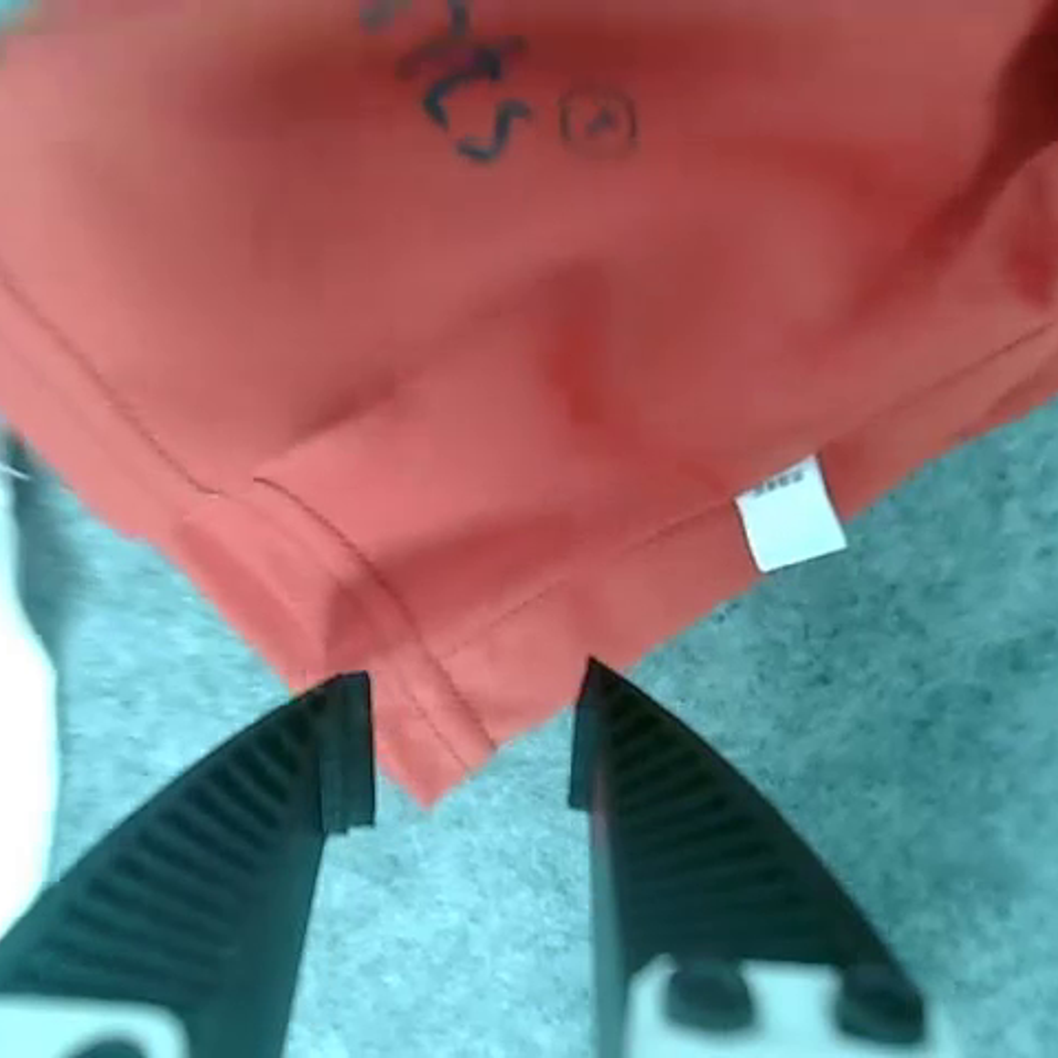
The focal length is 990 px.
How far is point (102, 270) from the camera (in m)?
0.154
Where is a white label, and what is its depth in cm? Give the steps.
Location: (790, 510)
Opposite edges: (745, 534), (832, 501)
Size in the image = √((832 - 745)² + (534 - 501)²) = 93 px
Real size ≈ 1.6 cm
Depth = focal length · real size / size in the image = 990 · 1.6 / 93 = 17.0 cm
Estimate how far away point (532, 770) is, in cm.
20.1
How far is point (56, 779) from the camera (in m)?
0.203
